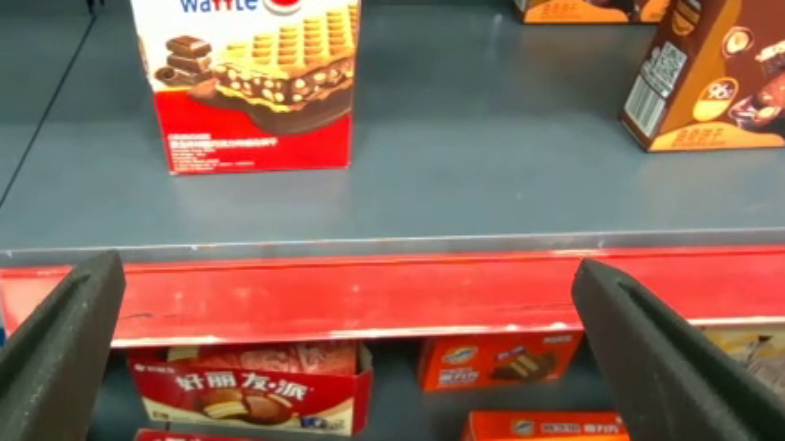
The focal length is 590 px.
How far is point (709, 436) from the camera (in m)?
0.079
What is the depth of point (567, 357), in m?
0.649
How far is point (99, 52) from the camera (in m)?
0.388
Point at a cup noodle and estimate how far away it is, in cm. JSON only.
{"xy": [249, 31], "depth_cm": 24.3}
